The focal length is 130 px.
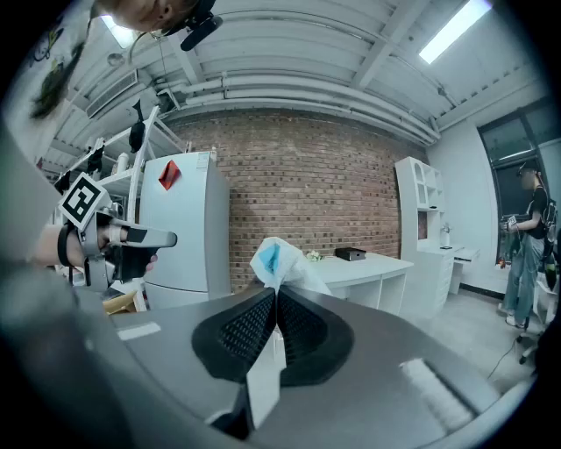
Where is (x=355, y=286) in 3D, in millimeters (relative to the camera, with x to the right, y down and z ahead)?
(710, 593, 1071)

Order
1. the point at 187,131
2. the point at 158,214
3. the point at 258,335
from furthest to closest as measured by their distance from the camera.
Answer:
1. the point at 187,131
2. the point at 158,214
3. the point at 258,335

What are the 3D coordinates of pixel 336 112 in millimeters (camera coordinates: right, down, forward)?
(752, -1473, 1377)

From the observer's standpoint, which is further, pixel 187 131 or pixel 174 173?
pixel 187 131

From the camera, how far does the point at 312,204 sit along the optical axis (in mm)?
1347

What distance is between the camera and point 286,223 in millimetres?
1325

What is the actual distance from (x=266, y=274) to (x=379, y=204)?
184.3 centimetres

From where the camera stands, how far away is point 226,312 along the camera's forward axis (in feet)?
0.207

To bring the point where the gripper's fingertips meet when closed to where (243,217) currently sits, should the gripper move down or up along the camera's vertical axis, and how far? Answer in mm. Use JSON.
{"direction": "up", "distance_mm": 114}

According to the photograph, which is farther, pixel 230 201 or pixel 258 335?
pixel 230 201

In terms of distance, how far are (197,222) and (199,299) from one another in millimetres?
467

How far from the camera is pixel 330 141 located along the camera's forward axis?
1.375m

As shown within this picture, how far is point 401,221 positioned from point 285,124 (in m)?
1.907

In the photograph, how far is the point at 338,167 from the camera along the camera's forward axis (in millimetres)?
1376

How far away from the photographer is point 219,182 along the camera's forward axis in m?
0.916

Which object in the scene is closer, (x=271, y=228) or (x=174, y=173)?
(x=174, y=173)

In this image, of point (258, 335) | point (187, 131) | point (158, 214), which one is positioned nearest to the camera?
point (258, 335)

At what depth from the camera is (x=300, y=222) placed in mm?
1335

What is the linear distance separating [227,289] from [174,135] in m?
1.615

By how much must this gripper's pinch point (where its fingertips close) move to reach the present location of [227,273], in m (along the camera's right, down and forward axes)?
(-0.473, 0.408, 1.020)

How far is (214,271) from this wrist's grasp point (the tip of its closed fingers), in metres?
0.884

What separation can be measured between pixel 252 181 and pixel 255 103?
1028 mm

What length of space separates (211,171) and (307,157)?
3.365ft

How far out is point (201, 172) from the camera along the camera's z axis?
680 mm

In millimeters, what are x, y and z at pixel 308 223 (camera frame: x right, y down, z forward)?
(293, 1, 1342)

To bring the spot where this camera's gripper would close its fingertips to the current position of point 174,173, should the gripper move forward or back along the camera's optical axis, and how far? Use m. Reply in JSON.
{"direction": "forward", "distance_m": 0.541}

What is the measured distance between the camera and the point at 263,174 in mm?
1312
